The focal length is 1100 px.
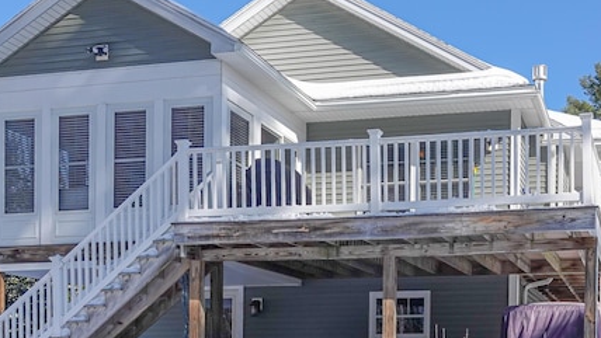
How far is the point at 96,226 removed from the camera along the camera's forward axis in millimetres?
14447

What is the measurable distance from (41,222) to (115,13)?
9.92ft

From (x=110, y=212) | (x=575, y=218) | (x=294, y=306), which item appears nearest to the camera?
(x=575, y=218)

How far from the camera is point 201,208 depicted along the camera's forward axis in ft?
44.2

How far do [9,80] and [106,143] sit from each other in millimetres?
1713

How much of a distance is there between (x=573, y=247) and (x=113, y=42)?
260 inches

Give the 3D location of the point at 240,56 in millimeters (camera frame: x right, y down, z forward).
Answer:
(-769, -1447, 14211)

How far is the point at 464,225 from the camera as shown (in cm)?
1248

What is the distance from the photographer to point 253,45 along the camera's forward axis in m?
18.7

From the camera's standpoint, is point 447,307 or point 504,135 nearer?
point 504,135

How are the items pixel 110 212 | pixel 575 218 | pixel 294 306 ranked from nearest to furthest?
pixel 575 218 < pixel 110 212 < pixel 294 306

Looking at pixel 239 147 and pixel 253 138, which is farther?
pixel 253 138

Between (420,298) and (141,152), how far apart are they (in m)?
5.11

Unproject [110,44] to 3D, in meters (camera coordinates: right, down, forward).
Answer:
(-2.58, -1.70, 14.91)

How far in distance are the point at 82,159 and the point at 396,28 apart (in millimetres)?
5766

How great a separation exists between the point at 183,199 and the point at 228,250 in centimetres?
93

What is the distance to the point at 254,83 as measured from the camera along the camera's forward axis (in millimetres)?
15488

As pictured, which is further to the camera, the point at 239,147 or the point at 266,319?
the point at 266,319

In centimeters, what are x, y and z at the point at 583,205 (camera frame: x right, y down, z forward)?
(307, 40, 1211)

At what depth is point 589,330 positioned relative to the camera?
40.5ft

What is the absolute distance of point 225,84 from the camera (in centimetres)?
1450

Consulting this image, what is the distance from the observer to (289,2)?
1859 cm

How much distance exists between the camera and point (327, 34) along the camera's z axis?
18341 mm
